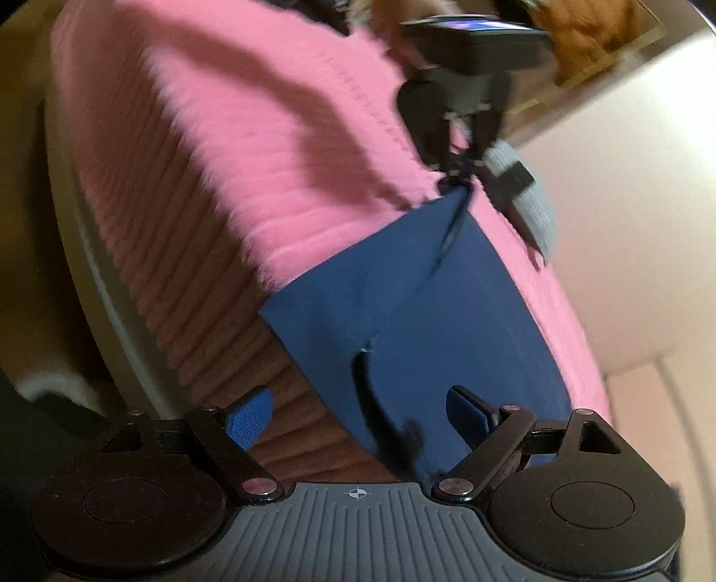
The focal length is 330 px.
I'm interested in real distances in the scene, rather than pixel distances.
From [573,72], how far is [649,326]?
4.118 feet

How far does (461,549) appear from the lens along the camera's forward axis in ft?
0.13

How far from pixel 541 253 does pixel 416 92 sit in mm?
694

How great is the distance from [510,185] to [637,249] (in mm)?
817

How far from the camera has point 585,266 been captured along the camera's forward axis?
119.0 cm

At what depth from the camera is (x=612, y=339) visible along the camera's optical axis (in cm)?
119.5

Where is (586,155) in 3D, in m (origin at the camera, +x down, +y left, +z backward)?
(-0.641, -0.920, -1.043)

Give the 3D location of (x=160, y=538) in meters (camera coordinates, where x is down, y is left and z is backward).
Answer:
(0.037, 0.033, -0.037)

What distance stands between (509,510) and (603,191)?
4.872ft

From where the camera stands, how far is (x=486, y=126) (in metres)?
0.28

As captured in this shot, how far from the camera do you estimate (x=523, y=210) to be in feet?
2.50

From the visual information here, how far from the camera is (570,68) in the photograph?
1.07m

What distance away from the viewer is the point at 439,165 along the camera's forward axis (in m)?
0.29

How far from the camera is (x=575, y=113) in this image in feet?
3.29

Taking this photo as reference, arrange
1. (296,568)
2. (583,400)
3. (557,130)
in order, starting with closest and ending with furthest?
1. (296,568)
2. (583,400)
3. (557,130)

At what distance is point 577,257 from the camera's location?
1.20 m

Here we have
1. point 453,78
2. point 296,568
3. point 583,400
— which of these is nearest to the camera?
point 296,568

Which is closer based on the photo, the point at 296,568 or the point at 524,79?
the point at 296,568

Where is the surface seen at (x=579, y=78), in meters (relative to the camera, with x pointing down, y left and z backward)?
(-1.146, -1.072, -1.088)

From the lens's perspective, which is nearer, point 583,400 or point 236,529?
point 236,529

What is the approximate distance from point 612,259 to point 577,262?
0.17m

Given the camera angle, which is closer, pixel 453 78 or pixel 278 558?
pixel 278 558

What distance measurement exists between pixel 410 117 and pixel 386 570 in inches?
11.97
